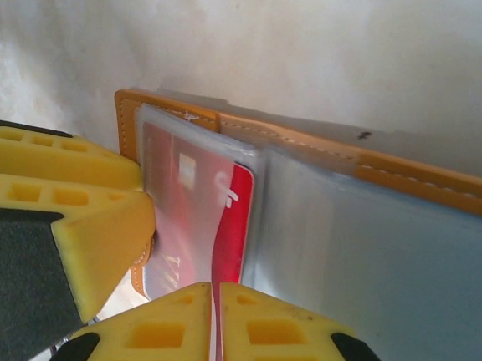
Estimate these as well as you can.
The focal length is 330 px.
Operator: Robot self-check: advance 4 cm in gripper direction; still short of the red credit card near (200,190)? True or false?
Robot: False.
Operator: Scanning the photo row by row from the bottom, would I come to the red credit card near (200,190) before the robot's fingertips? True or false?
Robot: False.
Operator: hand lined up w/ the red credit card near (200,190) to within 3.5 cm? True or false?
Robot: True.
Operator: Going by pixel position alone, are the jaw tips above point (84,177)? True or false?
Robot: False.
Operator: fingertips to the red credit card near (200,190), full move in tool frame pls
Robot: Left by 0.5 cm; up by 2.2 cm; forward by 2.3 cm.
